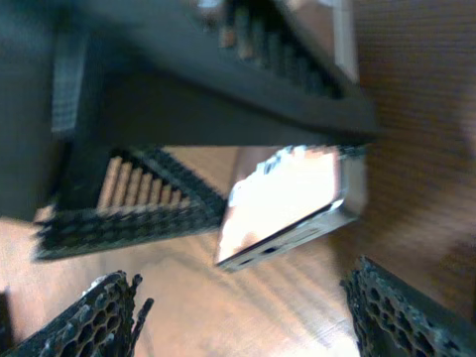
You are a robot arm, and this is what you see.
The phone lies at roughly 10 centimeters from the camera.
In the photo, the phone is found to the right of the gripper.
